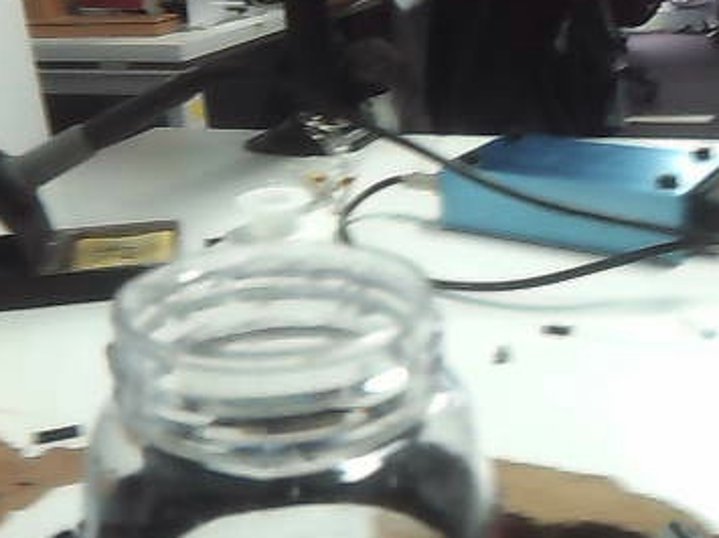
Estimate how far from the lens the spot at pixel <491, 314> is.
43.0 centimetres
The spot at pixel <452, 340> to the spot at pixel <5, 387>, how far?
20.0 centimetres
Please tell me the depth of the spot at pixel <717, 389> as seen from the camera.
35.9 centimetres
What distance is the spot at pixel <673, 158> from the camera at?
51.7 centimetres
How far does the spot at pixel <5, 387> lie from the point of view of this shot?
40.7 centimetres
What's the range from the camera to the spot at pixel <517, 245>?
51.1 centimetres
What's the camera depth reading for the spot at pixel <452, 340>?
40.9 centimetres
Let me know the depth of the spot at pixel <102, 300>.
48.3 centimetres
